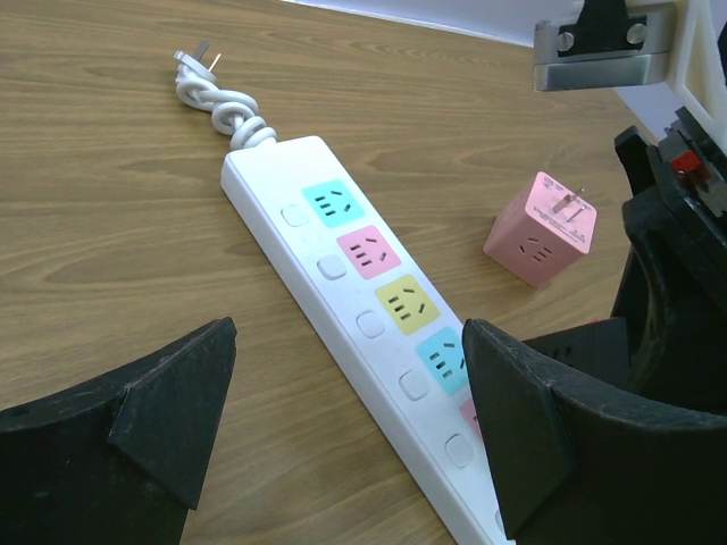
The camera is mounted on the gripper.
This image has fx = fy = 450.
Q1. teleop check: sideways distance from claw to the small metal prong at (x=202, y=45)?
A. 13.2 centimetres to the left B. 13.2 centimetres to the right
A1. A

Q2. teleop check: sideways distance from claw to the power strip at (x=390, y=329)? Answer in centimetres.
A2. 2.0 centimetres to the right.

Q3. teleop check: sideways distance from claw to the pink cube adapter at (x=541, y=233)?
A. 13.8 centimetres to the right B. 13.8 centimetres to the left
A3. A

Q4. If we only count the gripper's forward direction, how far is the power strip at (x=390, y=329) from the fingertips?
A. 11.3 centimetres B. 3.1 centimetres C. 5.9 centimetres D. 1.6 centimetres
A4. C

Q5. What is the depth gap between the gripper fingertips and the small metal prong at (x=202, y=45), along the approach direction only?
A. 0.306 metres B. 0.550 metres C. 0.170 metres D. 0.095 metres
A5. A

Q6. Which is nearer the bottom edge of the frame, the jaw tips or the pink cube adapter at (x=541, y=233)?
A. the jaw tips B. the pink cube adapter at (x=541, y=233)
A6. A

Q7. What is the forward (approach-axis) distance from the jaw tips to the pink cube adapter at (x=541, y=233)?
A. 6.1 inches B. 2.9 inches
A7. A

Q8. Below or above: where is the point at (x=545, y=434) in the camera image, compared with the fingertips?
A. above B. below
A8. B

